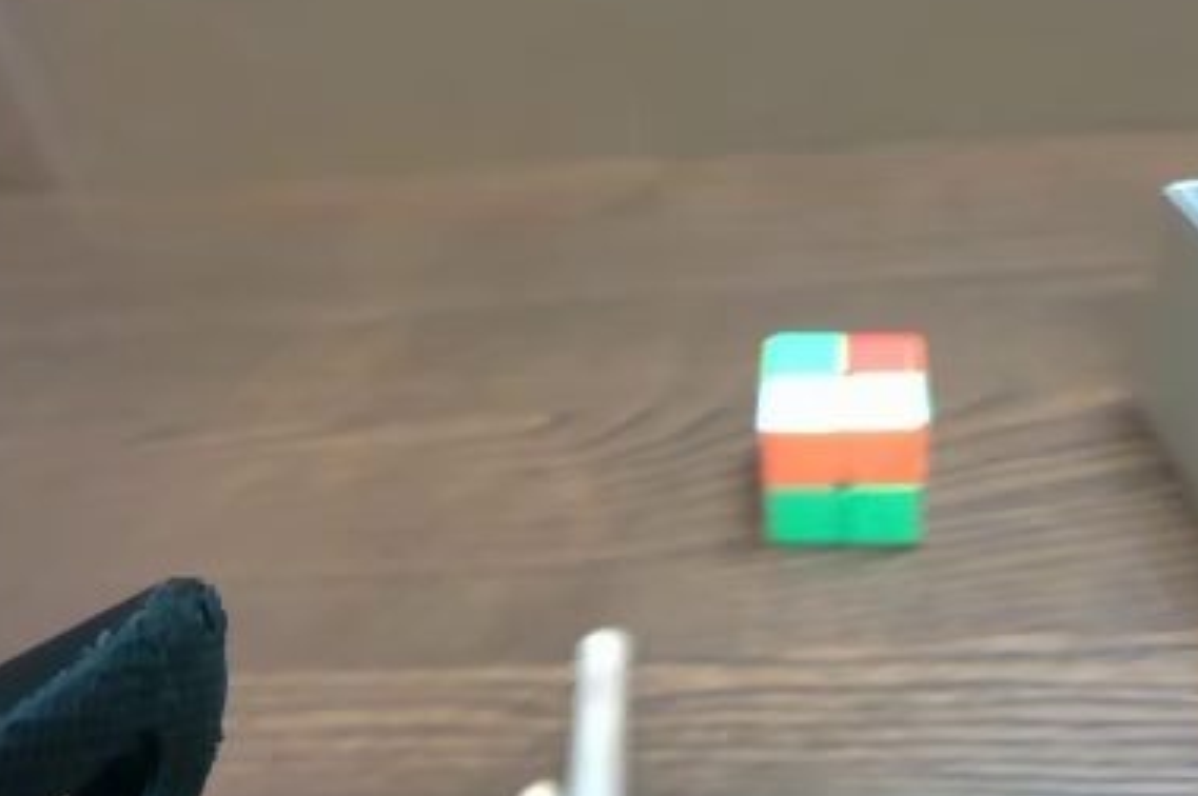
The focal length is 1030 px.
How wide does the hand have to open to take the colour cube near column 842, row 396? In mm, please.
Just about 50 millimetres.
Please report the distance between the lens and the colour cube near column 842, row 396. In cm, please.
Depth: 31.6 centimetres.
